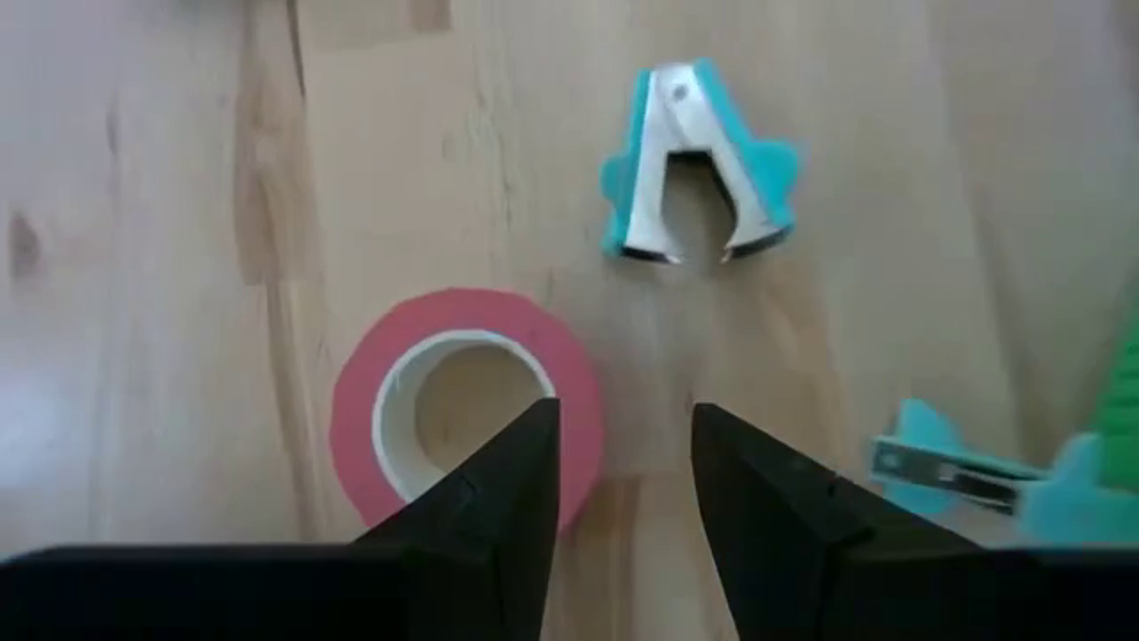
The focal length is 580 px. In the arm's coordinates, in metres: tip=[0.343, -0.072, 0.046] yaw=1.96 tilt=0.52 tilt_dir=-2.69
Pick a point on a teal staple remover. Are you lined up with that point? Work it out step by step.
Teal staple remover: pixel (675, 111)
Spot straight below the gripper: (619, 427)
Gap right in the image ≈ 0.014 m
Gap up in the image ≈ 0.075 m
Image right, in the arm's axes = (cos(yaw), sin(yaw)) = (cos(1.96), sin(1.96)) = (-0.379, 0.925)
Image up, in the arm's axes = (-sin(yaw), cos(yaw)) = (-0.925, -0.379)
Move = gap right · image right + gap up · image up = 0.014 · (-0.379, 0.925) + 0.075 · (-0.925, -0.379) = (-0.075, -0.015) m
New position = tip + move = (0.343, -0.072) + (-0.075, -0.015) = (0.268, -0.087) m
Distance to move = √((-0.075)² + (-0.015)²) = 0.076 m
Lined up (within 0.02 m)? 0.076 ≥ 0.02, so no
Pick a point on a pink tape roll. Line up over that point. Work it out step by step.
Pink tape roll: pixel (467, 413)
Spot straight below the gripper: (619, 427)
Gap right in the image ≈ -0.040 m
Gap up in the image ≈ 0.003 m
Image right, in the arm's axes = (cos(yaw), sin(yaw)) = (cos(1.96), sin(1.96)) = (-0.379, 0.925)
Image up, in the arm's axes = (-sin(yaw), cos(yaw)) = (-0.925, -0.379)
Move = gap right · image right + gap up · image up = -0.040 · (-0.379, 0.925) + 0.003 · (-0.925, -0.379) = (0.012, -0.038) m
New position = tip + move = (0.343, -0.072) + (0.012, -0.038) = (0.355, -0.110) m
Distance to move = √(0.012² + (-0.038)²) = 0.040 m
Lined up before moving (within 0.02 m)? 0.040 ≥ 0.02, so no
